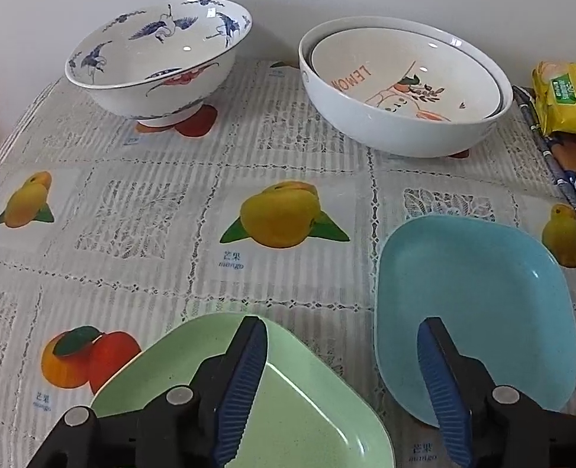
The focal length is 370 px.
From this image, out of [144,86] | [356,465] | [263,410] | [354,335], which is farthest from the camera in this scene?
[144,86]

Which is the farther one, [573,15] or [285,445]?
[573,15]

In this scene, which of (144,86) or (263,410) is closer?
(263,410)

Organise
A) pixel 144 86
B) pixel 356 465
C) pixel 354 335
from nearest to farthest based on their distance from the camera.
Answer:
pixel 356 465 < pixel 354 335 < pixel 144 86

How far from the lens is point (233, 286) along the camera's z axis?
0.236 metres

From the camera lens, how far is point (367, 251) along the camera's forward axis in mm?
250

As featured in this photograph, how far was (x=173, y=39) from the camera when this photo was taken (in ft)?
1.157

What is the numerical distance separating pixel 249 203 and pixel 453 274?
0.153 m

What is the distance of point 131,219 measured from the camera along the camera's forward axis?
26.6cm

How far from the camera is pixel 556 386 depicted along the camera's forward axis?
16.7 cm

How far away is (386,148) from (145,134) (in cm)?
22.5

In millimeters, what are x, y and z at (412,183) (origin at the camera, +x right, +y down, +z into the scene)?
(98, -41, 277)

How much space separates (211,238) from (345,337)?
11.4cm

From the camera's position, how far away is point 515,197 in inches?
10.62

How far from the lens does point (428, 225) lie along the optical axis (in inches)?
9.19

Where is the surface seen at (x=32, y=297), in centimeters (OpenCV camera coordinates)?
(-19.9, 4.7, 22.8)

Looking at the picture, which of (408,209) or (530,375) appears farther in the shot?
(408,209)

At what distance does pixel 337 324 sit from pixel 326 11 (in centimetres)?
33.6

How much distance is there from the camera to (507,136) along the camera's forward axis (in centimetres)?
32.8

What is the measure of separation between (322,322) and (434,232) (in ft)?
0.321

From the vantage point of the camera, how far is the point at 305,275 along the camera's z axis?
0.787 ft

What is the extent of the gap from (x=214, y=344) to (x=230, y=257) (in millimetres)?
69

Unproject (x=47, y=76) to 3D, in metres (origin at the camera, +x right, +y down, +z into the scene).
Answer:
(-0.364, -0.225, 0.413)
